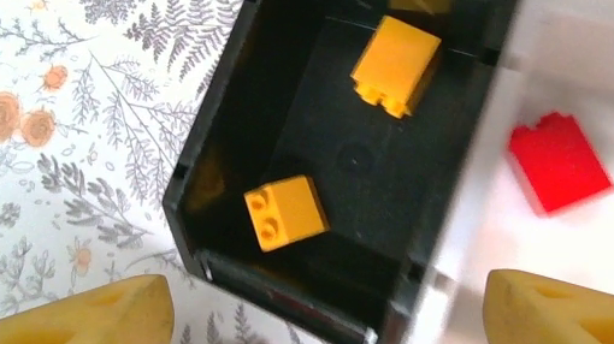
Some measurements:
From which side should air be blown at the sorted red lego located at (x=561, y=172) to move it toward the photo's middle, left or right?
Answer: right
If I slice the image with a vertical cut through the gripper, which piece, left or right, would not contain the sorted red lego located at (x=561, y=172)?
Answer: left
